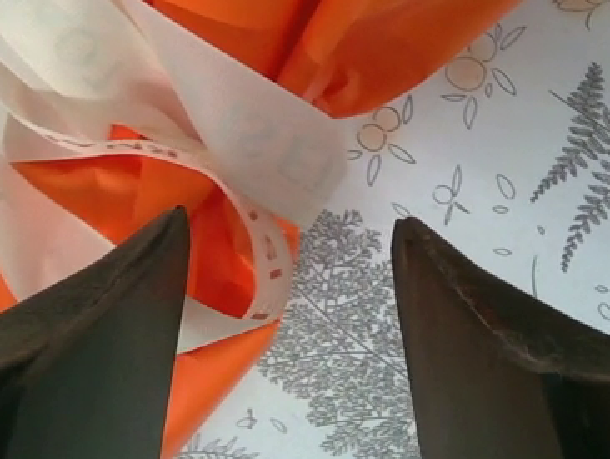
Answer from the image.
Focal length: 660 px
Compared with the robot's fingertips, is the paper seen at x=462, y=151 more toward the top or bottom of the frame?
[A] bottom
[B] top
B
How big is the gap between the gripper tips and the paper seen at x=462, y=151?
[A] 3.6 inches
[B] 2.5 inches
A
